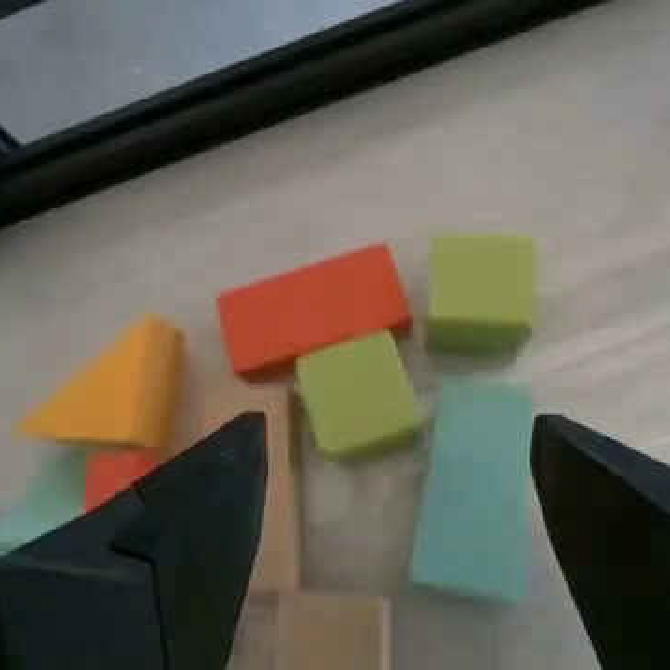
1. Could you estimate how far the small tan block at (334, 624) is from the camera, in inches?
6.7in
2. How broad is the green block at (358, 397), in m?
0.031m
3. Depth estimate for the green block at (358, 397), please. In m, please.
0.179m
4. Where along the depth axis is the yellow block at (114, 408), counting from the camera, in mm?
189mm
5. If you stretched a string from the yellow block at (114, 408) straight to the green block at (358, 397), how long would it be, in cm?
7.7cm
